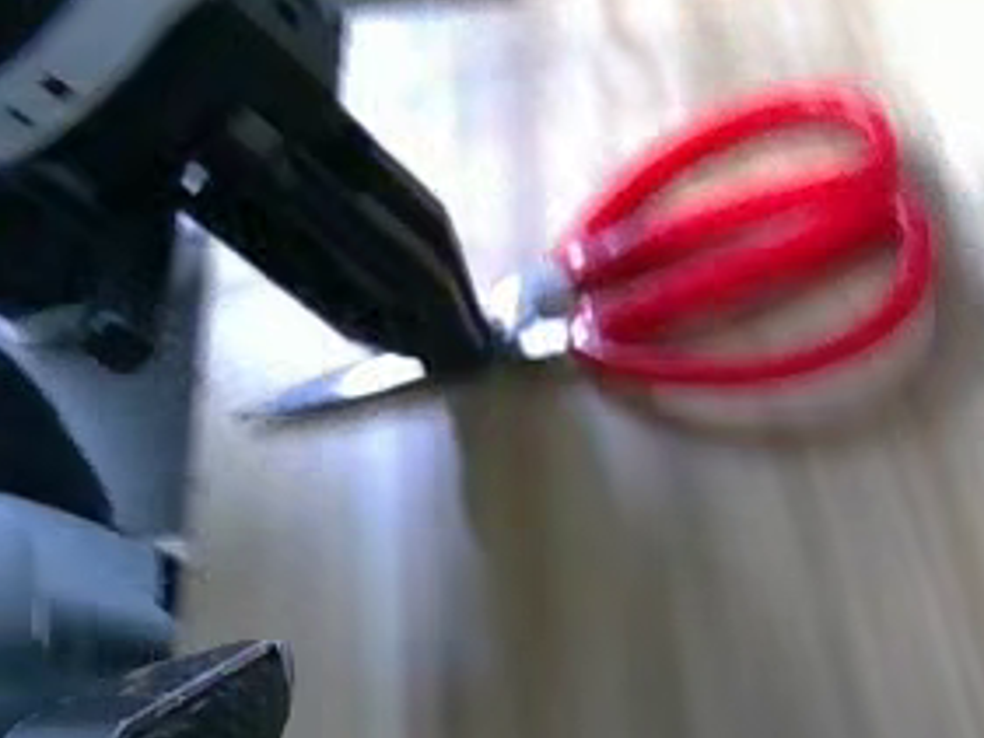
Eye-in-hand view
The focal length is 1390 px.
[request] To pick up the red-handled scissors at x=639, y=271, how wide is it across?
[reply] 0.097 metres.
[request] Could you estimate how far the red-handled scissors at x=639, y=271 is from the camera?
[reply] 0.318 metres.
